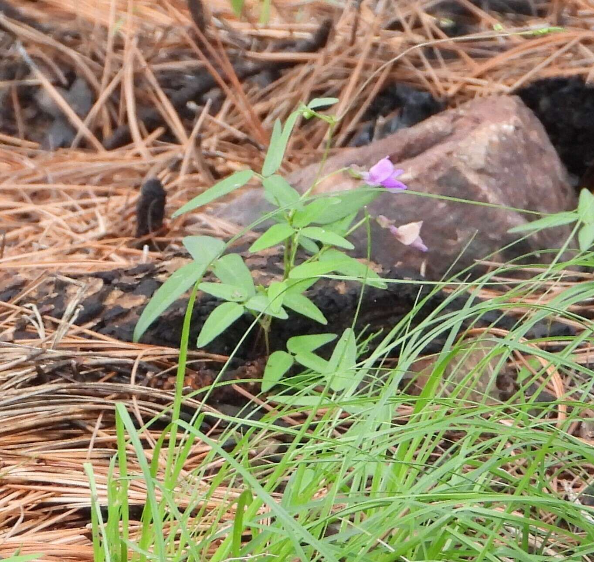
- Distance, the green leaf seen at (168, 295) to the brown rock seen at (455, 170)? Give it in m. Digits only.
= 0.222
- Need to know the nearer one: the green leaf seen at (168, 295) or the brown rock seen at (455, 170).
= green leaf
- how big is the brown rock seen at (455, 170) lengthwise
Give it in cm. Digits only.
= 20.7
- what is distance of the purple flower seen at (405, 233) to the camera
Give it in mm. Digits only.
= 494
